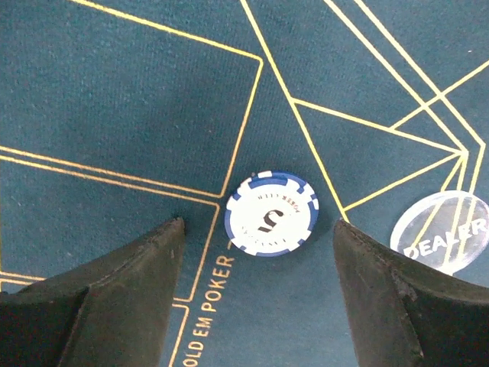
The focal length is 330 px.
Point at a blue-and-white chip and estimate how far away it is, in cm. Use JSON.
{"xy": [273, 206], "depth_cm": 14.2}
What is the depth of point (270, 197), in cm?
14.0
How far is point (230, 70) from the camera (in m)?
0.120
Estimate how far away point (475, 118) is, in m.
0.140
